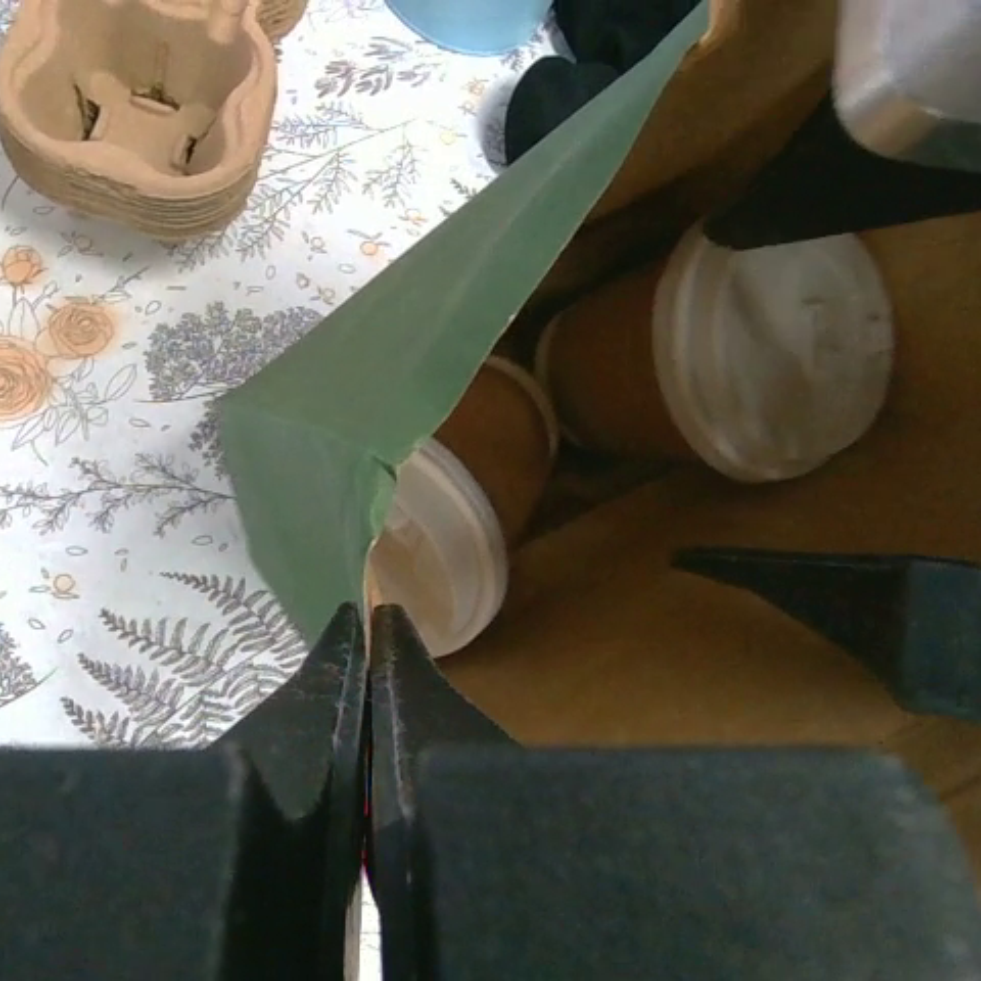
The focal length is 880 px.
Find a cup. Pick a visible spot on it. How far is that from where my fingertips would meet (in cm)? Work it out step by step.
Where the fingertips would meet: pixel (375, 611), depth ≈ 14.9 cm
Cup: pixel (712, 362), depth ≈ 27.2 cm
Forward = object depth - fingertip depth = 27.2 - 14.9 = 12.3 cm
Right of the fingertips ≈ 10.2 cm
Down from the fingertips ≈ -6.1 cm
Straight-line distance = √(forward² + right² + down²) = √(12.3² + 10.2² + (-6.1)²) = 17.1 cm
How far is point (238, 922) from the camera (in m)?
0.035
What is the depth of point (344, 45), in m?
0.479
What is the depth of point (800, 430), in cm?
28.2
